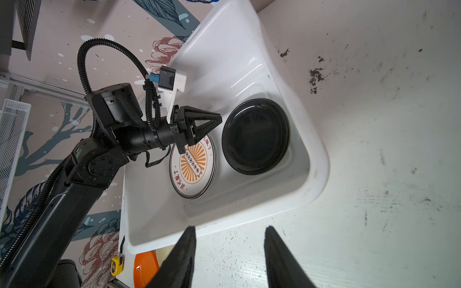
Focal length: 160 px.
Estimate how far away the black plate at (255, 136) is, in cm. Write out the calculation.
True span ≈ 14.9 cm
Edge pixels: (255, 99), (255, 175)
Span in pixels = 175 - 99 = 76 px
Depth = focal length * true span / span in pixels = 160 * 14.9 / 76 = 31.4 cm
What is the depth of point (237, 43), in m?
0.319
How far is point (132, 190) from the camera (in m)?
0.390
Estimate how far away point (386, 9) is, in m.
0.253
